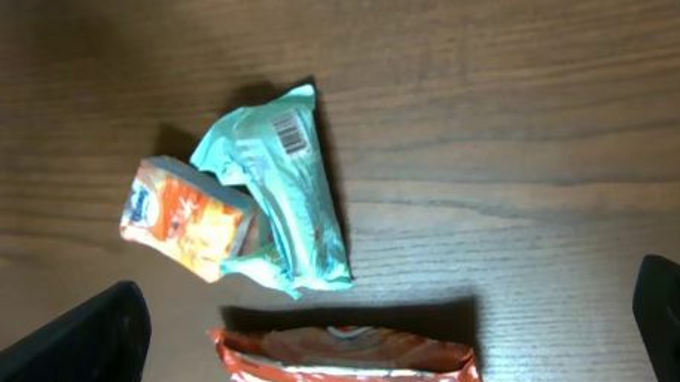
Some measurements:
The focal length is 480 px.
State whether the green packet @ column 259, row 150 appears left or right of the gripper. left
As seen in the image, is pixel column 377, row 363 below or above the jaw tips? below
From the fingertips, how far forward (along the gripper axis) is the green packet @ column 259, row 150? 16.1 cm
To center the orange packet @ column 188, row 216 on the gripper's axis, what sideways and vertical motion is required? left: 11.2 cm and down: 9.0 cm
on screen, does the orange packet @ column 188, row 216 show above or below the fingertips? above
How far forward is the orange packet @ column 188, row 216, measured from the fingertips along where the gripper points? 16.5 cm
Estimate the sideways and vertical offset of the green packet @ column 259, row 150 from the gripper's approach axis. left: 6.4 cm and down: 4.5 cm
